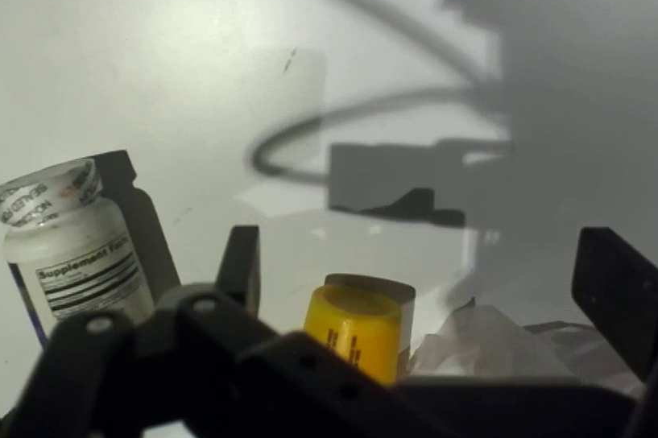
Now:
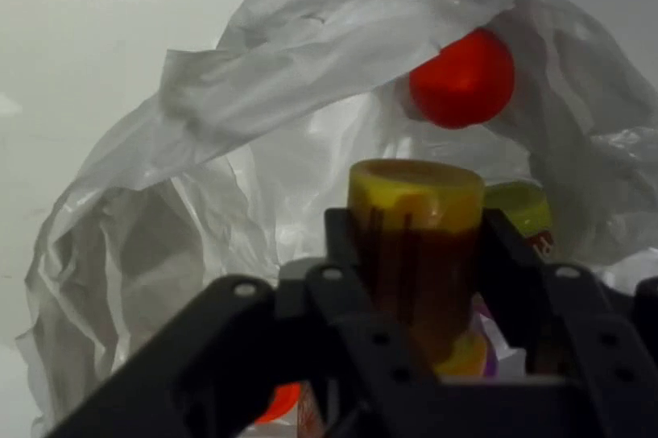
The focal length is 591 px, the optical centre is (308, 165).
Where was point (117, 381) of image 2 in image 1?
on the gripper
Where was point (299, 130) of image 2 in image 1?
out of view
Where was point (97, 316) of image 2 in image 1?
out of view
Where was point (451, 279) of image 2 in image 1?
moved
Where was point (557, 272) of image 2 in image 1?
on the gripper
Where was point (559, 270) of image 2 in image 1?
on the gripper
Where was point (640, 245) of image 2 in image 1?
out of view
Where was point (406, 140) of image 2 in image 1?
out of view
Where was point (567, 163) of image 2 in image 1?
out of view
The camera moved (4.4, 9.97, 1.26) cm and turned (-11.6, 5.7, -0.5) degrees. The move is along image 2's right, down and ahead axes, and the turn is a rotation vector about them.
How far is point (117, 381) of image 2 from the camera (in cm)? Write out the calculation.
Same point in image 1: it moves with the camera, so can't triangulate
Estimated depth ≈ 9.3 cm
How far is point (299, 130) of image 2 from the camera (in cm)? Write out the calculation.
Same point in image 1: out of view, so can't triangulate
Estimated depth ≈ 28.9 cm
